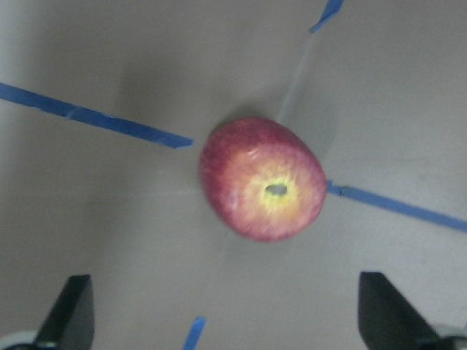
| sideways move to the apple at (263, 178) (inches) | 1 right |
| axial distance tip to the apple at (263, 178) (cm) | 8 |
